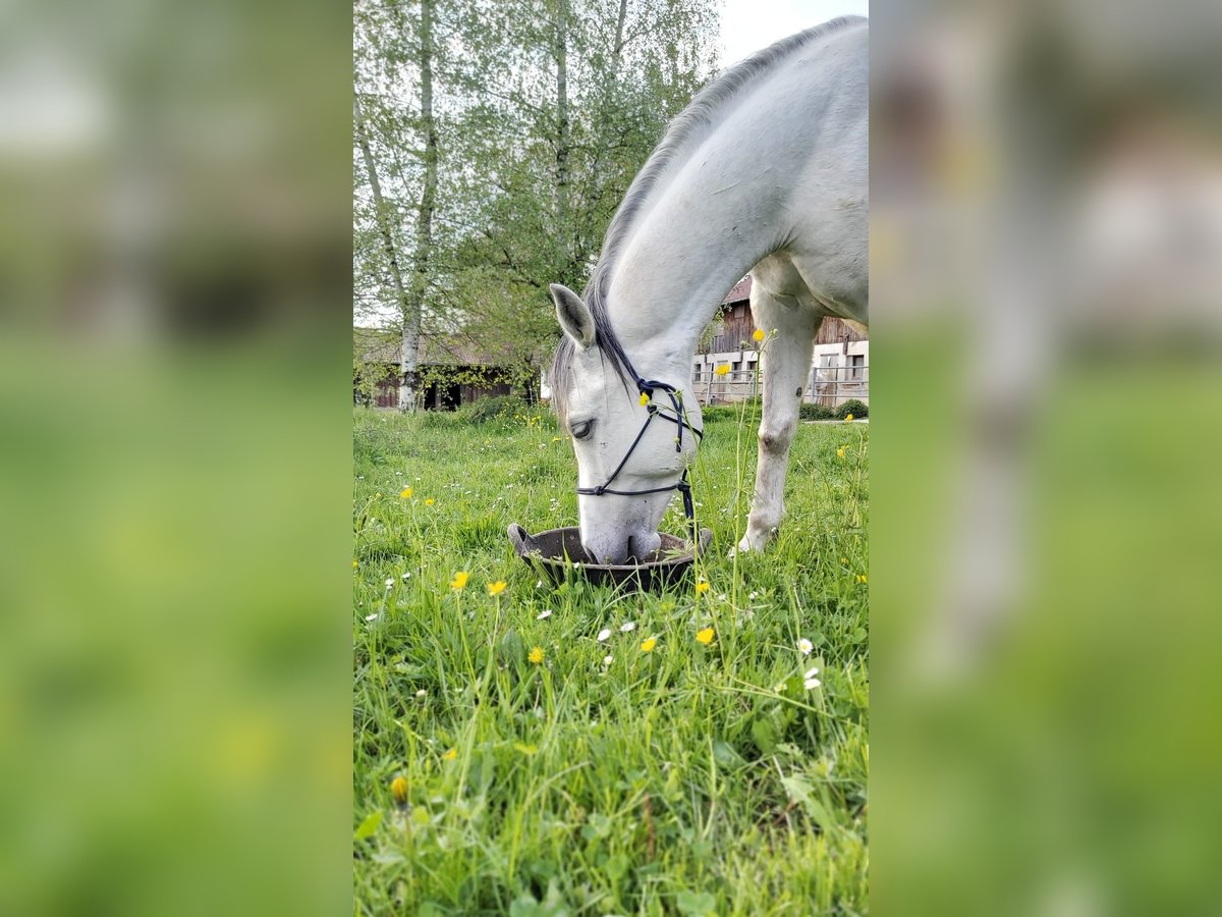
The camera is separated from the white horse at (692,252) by one hundred eighty centimetres.
